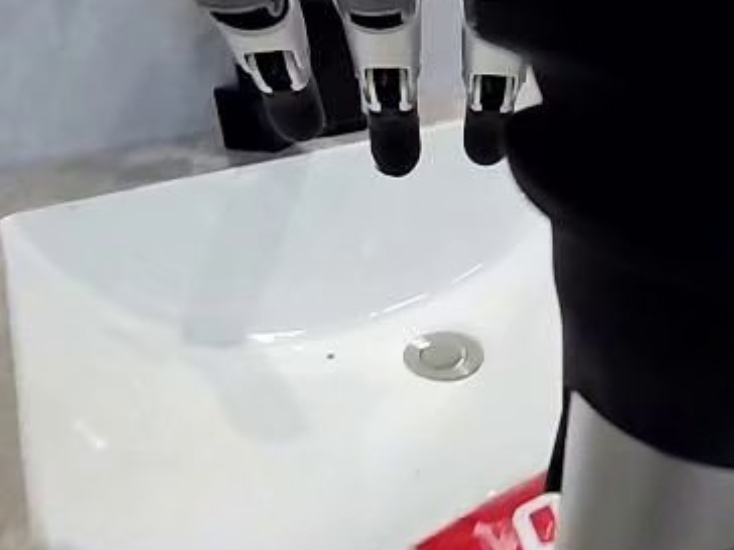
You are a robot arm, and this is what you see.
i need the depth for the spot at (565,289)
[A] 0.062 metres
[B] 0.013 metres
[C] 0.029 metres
[A]
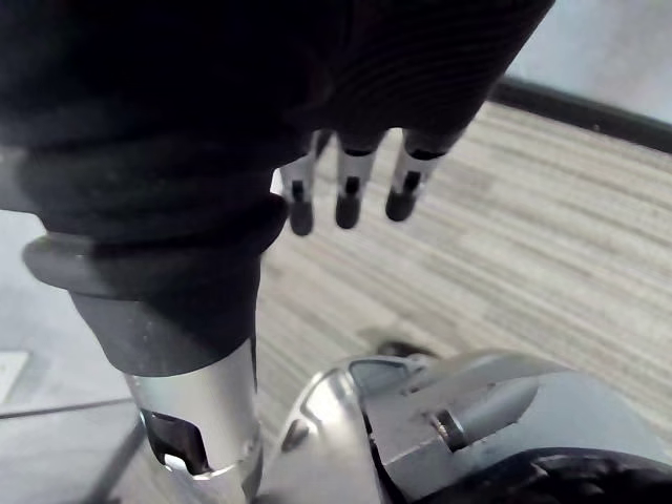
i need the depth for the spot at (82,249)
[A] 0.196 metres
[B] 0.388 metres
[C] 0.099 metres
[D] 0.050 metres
[D]
